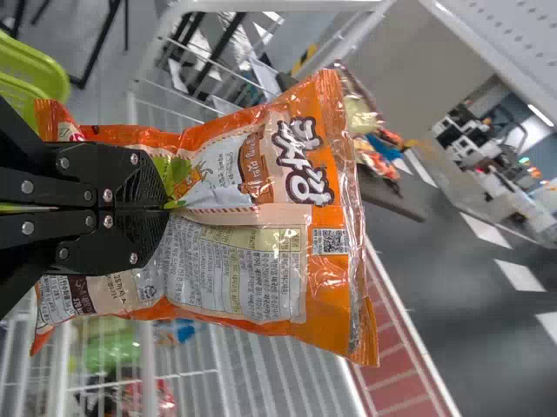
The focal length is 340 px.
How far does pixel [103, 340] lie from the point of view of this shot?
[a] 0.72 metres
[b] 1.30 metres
a
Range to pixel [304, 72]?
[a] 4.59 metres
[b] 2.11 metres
b
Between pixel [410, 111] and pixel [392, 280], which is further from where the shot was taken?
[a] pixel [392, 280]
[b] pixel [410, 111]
a
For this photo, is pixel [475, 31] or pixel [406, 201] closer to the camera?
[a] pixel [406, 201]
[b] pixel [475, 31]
b
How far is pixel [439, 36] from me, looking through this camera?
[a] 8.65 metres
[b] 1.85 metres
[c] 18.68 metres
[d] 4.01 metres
b
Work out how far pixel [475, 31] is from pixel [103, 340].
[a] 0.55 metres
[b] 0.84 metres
b
